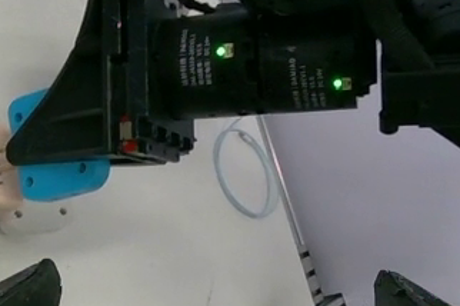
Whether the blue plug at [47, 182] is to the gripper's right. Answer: No
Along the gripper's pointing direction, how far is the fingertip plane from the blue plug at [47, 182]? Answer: 143 mm
